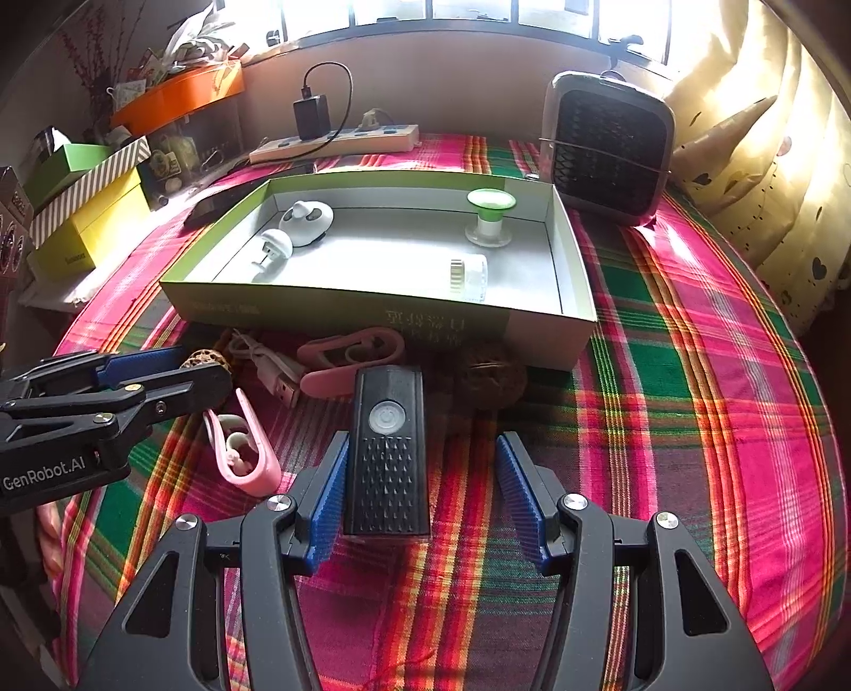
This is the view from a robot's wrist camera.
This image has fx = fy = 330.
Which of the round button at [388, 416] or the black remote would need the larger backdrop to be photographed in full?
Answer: the black remote
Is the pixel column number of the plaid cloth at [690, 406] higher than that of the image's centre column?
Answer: yes
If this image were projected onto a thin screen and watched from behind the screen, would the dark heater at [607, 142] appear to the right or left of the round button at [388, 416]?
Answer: left
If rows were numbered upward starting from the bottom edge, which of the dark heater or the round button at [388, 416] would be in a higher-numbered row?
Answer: the dark heater
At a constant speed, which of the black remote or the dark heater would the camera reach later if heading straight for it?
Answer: the dark heater
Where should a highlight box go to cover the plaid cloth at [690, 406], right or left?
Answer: right
